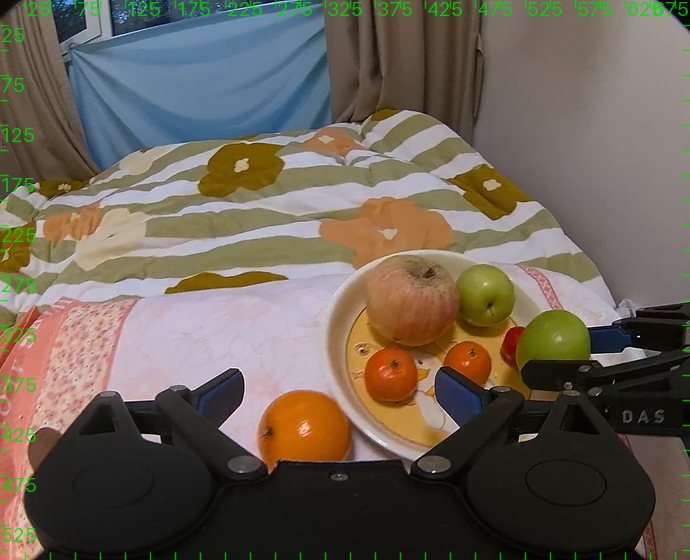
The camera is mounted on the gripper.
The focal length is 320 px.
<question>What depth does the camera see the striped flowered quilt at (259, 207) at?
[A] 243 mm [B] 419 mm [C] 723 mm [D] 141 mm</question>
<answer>[C] 723 mm</answer>
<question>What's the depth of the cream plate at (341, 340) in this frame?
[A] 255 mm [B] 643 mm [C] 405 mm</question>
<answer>[A] 255 mm</answer>
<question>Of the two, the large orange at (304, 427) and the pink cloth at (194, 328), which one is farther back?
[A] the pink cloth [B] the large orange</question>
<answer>[A] the pink cloth</answer>
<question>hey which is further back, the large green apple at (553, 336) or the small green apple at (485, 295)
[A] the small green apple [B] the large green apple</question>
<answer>[A] the small green apple</answer>
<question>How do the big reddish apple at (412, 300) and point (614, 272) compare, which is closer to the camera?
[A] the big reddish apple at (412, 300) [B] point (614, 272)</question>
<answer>[A] the big reddish apple at (412, 300)</answer>
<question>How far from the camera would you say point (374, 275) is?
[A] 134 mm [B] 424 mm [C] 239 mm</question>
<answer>[C] 239 mm</answer>
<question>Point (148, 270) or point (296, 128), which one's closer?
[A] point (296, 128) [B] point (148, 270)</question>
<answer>[B] point (148, 270)</answer>
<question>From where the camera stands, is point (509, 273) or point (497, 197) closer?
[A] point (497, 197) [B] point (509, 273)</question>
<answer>[B] point (509, 273)</answer>
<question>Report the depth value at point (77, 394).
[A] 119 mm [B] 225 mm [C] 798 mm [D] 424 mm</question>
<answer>[B] 225 mm</answer>
